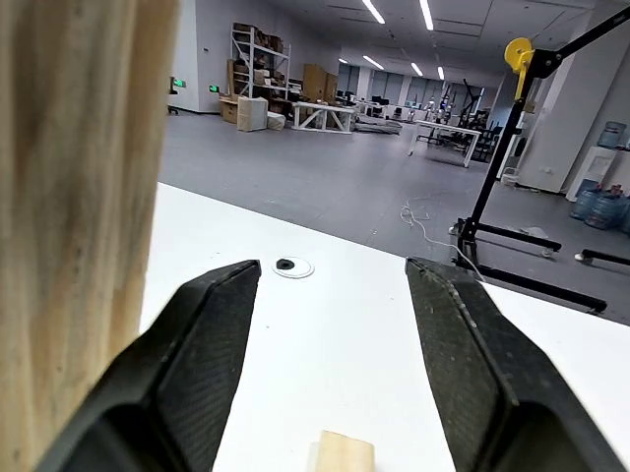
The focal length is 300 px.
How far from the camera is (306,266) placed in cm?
37.3

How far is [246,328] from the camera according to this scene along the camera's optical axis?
0.09m

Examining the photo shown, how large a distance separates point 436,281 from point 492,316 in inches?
0.61

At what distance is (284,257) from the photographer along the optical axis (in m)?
0.38

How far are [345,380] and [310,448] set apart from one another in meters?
0.06

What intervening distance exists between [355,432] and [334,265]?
202 mm

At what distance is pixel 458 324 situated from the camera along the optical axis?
0.07 meters

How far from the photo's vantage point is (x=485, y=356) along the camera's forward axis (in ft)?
0.18

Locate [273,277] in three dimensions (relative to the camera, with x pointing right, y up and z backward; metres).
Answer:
(-0.063, -0.032, -0.345)

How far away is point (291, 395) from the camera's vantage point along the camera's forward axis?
226 millimetres

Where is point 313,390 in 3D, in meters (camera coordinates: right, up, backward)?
(-0.011, -0.110, -0.232)

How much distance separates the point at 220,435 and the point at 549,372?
0.07 metres

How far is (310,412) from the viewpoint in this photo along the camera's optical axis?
0.22 meters

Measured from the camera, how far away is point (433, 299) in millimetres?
77

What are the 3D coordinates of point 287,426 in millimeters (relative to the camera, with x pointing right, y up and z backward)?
(-28, -122, -206)

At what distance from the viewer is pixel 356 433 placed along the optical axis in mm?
208
